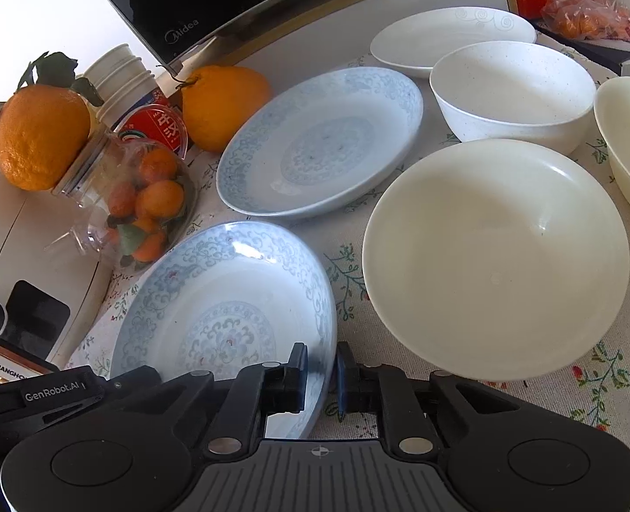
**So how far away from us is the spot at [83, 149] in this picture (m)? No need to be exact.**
About 0.22 m.

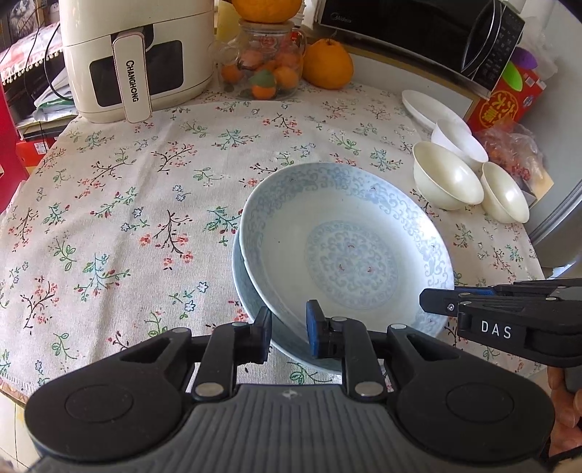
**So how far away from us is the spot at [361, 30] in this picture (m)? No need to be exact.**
About 0.37 m.

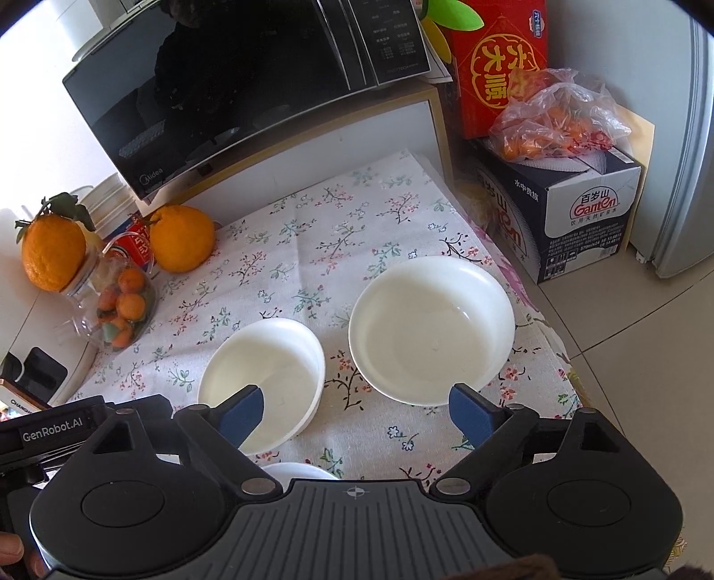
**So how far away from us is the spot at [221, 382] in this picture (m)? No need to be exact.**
About 0.26 m.

